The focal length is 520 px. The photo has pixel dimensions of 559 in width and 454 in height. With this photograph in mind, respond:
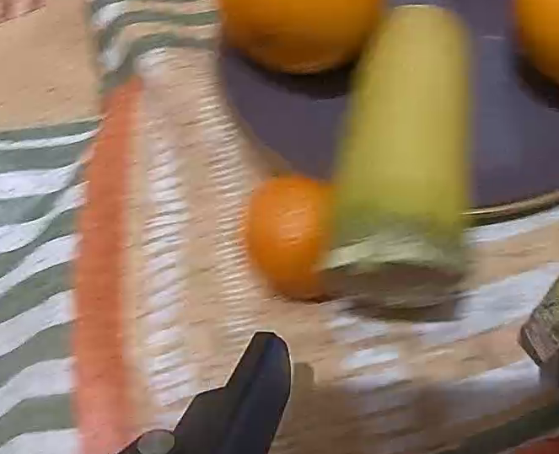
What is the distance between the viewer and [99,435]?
15.4cm

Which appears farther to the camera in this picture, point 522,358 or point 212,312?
point 212,312

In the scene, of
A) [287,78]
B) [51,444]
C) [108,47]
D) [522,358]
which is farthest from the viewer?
[108,47]

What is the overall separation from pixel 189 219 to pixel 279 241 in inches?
2.38

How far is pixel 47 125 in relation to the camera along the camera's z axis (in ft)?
0.771

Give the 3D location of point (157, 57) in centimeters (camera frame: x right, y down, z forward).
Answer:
(-5.8, -7.3, 21.9)

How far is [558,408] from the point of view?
0.387ft

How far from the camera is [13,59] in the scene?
0.272 meters

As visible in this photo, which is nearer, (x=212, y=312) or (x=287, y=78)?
(x=212, y=312)

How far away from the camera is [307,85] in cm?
19.7

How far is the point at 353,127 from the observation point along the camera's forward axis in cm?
14.1

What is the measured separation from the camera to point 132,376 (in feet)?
0.543

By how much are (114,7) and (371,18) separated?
0.486 ft

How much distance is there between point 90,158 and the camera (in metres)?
0.214

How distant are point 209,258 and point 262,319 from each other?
0.032m

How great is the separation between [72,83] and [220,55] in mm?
99

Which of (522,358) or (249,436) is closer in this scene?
(249,436)

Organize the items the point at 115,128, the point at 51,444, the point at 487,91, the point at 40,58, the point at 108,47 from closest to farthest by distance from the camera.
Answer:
the point at 51,444
the point at 487,91
the point at 115,128
the point at 108,47
the point at 40,58

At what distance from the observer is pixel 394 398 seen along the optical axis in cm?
13.7

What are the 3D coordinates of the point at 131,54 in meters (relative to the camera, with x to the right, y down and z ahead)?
(-0.074, -0.079, 0.232)

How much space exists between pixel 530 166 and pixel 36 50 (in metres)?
0.273

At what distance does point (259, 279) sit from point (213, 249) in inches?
0.88

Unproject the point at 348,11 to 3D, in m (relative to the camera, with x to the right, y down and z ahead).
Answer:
(0.021, -0.073, 0.165)
